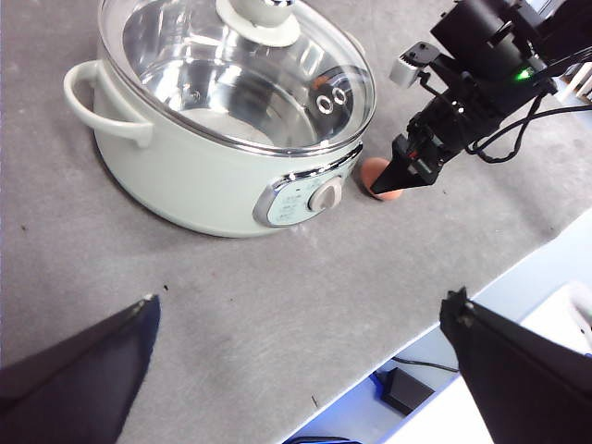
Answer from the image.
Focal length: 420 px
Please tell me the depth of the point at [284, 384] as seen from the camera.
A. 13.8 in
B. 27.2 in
A

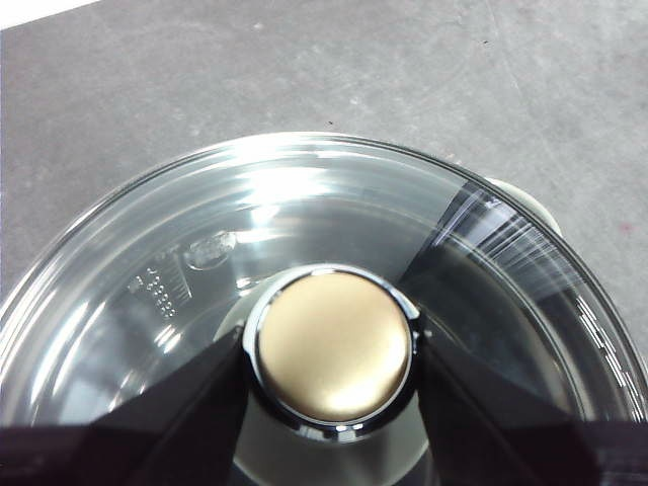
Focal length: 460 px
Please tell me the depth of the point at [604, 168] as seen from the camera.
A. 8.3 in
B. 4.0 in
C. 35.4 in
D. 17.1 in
D

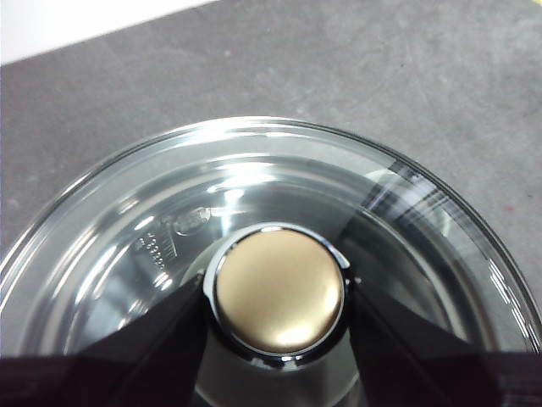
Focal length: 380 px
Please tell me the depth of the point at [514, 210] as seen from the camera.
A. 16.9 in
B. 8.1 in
A

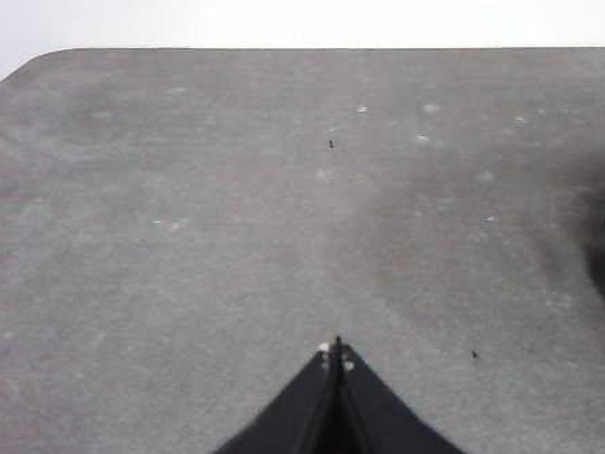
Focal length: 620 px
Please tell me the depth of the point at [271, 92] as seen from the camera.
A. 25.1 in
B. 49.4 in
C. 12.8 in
A

